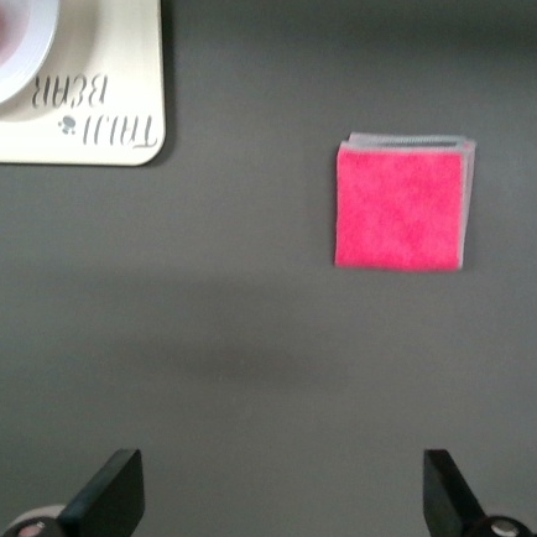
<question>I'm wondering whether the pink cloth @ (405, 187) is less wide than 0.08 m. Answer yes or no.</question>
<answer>No.</answer>
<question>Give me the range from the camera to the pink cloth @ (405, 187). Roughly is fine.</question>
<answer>0.44 m.</answer>
